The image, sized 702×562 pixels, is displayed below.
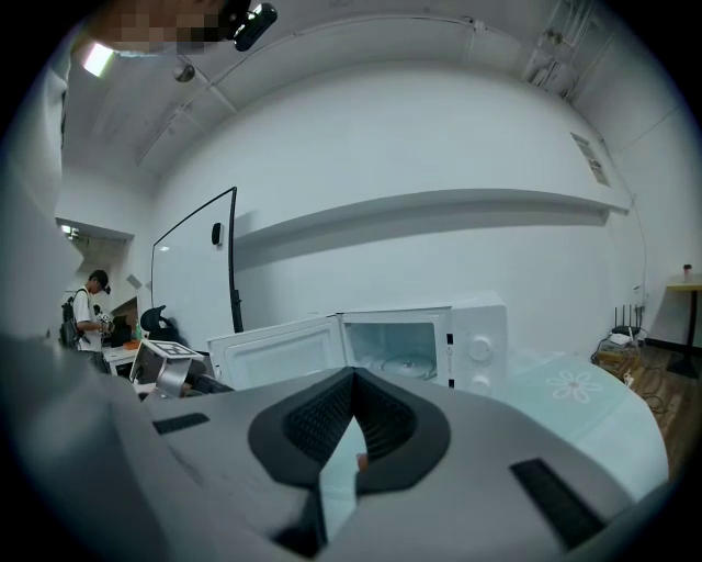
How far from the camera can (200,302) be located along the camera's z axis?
2.422 ft

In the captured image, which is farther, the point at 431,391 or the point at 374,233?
the point at 374,233

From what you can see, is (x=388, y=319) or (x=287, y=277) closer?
(x=388, y=319)

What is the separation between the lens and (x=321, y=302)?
930 mm

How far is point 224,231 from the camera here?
2.377 ft

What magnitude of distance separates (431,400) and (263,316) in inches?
44.84

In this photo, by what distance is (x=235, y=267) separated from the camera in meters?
1.062

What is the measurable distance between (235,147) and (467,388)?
1957 mm

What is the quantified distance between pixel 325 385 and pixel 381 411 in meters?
0.032

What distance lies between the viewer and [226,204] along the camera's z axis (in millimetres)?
741

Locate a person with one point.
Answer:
(88,312)

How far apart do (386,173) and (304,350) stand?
85.0cm

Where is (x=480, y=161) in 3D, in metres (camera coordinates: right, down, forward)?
(0.697, -0.658, 0.647)

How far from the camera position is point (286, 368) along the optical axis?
0.389 metres

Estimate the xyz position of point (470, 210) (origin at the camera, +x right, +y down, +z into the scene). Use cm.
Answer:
(67.8, -42.0, 79.9)

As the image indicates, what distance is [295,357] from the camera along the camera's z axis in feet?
1.350

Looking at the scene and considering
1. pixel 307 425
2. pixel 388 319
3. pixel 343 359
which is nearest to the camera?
pixel 307 425

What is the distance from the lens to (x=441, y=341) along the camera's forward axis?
317mm
